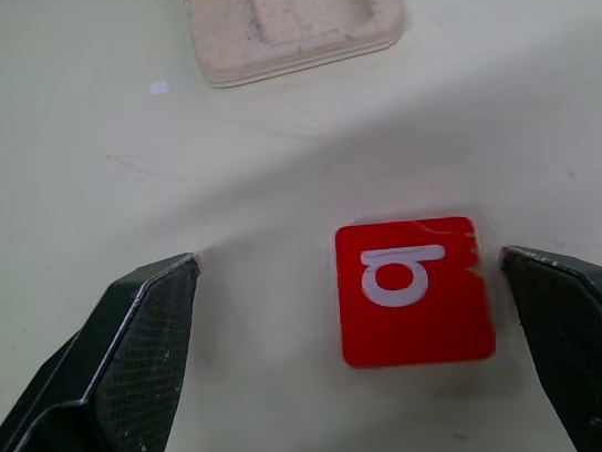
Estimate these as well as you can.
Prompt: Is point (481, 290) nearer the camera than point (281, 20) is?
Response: yes

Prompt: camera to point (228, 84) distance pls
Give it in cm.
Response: 12.0 cm

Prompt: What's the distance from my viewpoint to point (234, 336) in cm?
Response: 9.5 cm

